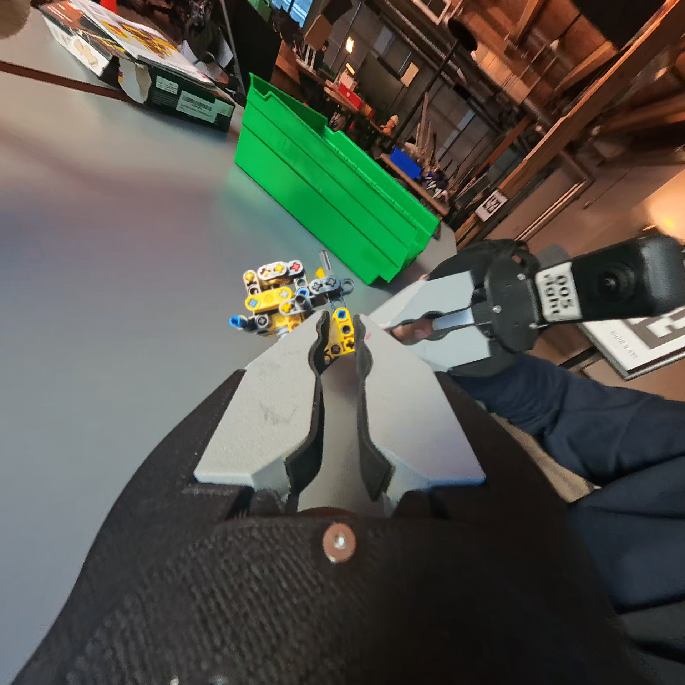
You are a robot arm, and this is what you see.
So is pixel column 411, row 236 further from the camera than 140 mm, would you say?
yep
Estimate the camera's range to pixel column 577, row 31. Report lengths in mm. Answer in a sentence.
That's 3929 mm.
Checking: how far is pixel column 173, row 108 from my camera right now, in mm? Tell me briefly.
Maybe 380 mm.
what depth is pixel column 635, row 473 at
Report lengths in mm. Tell me briefly.
Maybe 306 mm.
